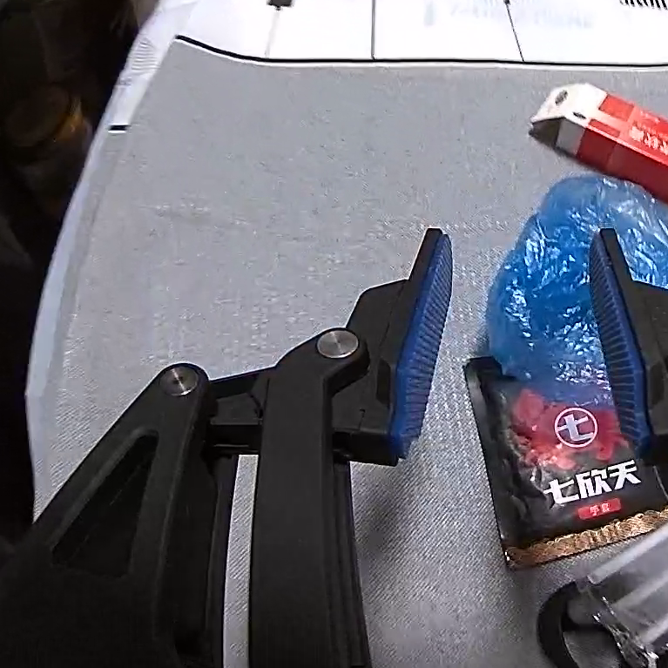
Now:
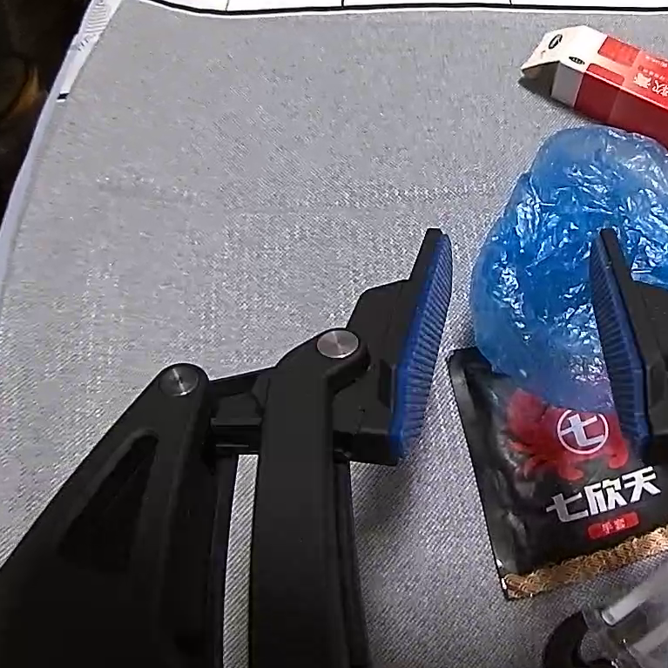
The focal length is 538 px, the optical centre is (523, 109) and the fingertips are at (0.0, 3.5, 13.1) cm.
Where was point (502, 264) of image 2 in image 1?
[513, 287]
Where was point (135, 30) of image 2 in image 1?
[184, 72]
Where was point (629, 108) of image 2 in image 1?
[623, 158]
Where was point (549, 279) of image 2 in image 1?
[551, 300]
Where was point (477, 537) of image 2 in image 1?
[485, 515]
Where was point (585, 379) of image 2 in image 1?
[579, 382]
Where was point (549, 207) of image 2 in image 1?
[553, 243]
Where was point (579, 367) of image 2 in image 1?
[574, 372]
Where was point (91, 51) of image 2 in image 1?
[145, 89]
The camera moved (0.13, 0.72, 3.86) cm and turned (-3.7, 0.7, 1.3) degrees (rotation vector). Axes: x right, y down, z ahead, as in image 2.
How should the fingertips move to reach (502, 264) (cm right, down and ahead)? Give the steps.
In image 1: (513, 287)
Lens distortion: too large to triangulate
Depth ≈ 14.3 cm
Right of the camera ≈ -0.6 cm
Down from the camera ≈ 4.3 cm
From the fingertips = (right, down, depth) − fingertips = (-0.6, 4.3, 14.3) − (0.0, 3.5, 13.1) = (-0.6, 0.8, 1.2) cm
Between the fingers? maybe
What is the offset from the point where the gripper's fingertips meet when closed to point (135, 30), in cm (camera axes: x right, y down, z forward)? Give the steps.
In image 1: (184, 72)
Lens distortion: too large to triangulate
Depth ≈ 22.2 cm
Right of the camera ≈ -20.0 cm
Down from the camera ≈ -4.1 cm
From the fingertips = (right, down, depth) − fingertips = (-20.0, -4.1, 22.2) − (0.0, 3.5, 13.1) = (-20.0, -7.6, 9.1) cm
Between the fingers? no
